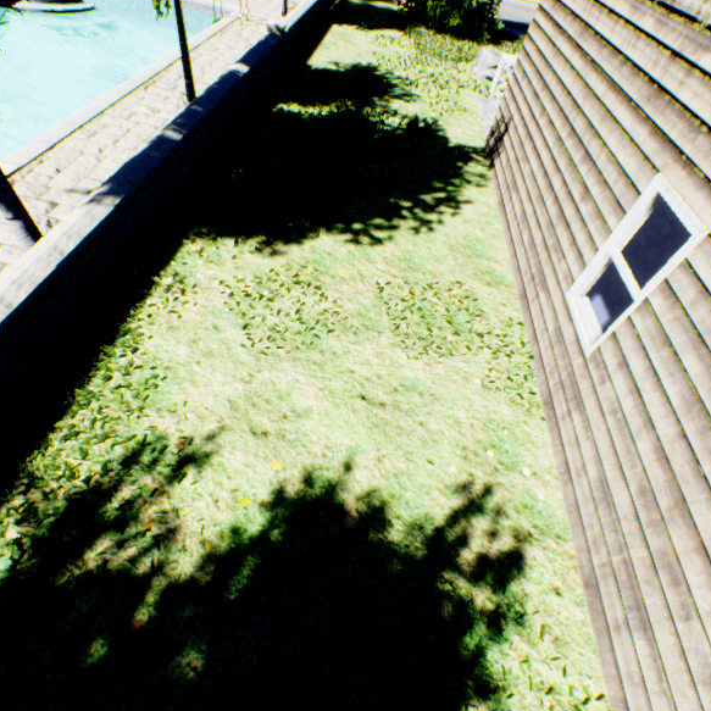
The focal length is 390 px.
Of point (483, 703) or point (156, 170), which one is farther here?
point (156, 170)

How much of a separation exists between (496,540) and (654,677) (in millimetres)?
1413

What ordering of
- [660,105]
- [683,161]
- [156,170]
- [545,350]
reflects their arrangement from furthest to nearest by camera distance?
[156,170] > [545,350] > [660,105] > [683,161]

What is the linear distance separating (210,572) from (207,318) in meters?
2.95

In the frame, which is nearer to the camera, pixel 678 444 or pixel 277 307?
pixel 678 444

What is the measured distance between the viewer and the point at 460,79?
13.6 meters

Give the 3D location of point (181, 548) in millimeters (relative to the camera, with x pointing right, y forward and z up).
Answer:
(-1495, 3376, -1660)

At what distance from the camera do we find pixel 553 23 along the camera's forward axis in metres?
7.10

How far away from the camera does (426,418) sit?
181 inches

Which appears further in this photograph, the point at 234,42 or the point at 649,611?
the point at 234,42

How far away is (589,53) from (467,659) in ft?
25.0

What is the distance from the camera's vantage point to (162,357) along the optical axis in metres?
4.57

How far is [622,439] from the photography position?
3503mm

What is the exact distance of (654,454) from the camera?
10.3 ft

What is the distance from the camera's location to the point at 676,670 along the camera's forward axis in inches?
102

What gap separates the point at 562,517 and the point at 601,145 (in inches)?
176

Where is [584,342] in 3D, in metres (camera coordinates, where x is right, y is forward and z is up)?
(2.59, 4.32, 0.15)

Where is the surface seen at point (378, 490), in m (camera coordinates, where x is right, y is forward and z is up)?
(0.24, 3.95, -1.39)

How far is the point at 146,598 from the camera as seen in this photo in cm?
312

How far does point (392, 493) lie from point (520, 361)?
2.78 metres

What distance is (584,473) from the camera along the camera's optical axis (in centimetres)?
392

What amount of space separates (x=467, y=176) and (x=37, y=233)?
8.02 metres

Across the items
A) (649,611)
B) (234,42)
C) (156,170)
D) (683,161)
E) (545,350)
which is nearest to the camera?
(649,611)
